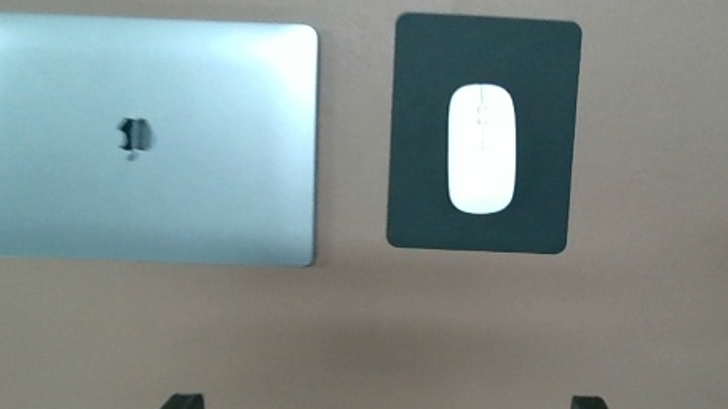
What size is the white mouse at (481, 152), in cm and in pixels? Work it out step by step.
True size ≈ 11.3 cm
Opposite edges: (481, 83), (481, 213)
Apparent size = 213 - 83 = 130 px
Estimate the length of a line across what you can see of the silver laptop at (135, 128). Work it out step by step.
True size ≈ 20.7 cm
Opposite edges: (131, 258), (139, 20)
Apparent size = sqrt((139 - 131)^2 + (258 - 20)^2) = 238 px
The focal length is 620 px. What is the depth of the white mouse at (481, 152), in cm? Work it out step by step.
Depth = focal length * true size / apparent size = 620 * 11.3 / 130 = 53.9 cm
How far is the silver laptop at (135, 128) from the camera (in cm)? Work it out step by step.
Depth = focal length * true size / apparent size = 620 * 20.7 / 238 = 53.9 cm
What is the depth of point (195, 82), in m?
0.529
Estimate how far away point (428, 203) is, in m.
0.553
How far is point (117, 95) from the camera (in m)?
0.529
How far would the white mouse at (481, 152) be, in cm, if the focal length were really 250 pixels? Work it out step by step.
Depth = focal length * true size / apparent size = 250 * 11.3 / 130 = 21.7 cm
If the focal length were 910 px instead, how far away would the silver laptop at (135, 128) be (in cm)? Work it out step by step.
Depth = focal length * true size / apparent size = 910 * 20.7 / 238 = 79.1 cm
